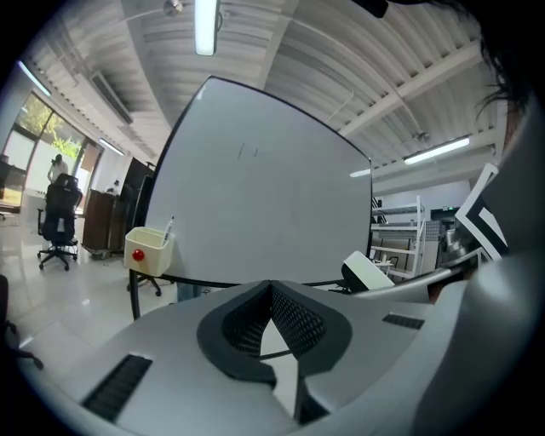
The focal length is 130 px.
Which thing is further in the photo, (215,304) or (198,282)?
(198,282)

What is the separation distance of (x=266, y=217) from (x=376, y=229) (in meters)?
4.437

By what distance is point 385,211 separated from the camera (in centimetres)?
293.7

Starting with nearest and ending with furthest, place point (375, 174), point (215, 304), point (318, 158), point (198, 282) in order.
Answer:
point (215, 304), point (198, 282), point (318, 158), point (375, 174)

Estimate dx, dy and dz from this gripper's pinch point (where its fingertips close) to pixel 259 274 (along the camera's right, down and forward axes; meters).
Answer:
(-0.058, 0.164, 0.349)

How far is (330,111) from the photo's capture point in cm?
172.2

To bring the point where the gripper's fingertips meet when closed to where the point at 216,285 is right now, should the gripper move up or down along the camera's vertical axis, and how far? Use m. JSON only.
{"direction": "down", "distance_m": 0.187}

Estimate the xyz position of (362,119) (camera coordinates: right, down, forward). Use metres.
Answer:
(1.460, -1.592, 1.537)

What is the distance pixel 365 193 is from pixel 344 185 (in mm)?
244

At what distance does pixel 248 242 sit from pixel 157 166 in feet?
1.360

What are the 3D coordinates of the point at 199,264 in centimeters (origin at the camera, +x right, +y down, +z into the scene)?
(-24.3, 15.8, 38.2)

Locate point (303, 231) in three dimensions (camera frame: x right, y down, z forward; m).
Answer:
(0.133, 0.060, 0.541)

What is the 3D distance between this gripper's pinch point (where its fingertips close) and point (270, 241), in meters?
0.373

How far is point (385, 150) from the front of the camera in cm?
217.8

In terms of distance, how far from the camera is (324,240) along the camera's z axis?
58.9cm

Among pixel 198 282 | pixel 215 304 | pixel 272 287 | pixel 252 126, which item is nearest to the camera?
pixel 215 304

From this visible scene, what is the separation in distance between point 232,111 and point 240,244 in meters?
0.544

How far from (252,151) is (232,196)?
7.75 inches

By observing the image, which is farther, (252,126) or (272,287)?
(252,126)

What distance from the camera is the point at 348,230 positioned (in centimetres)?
66.6

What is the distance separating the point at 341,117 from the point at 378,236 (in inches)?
143.16

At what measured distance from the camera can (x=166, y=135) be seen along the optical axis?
2.407 metres

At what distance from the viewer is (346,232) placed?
0.656 meters

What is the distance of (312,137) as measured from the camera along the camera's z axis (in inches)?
23.20

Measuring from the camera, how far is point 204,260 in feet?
1.277

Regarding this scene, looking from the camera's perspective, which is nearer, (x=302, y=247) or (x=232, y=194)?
(x=232, y=194)

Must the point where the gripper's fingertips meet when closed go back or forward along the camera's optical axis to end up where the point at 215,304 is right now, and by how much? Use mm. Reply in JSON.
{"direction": "back", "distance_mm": 45}
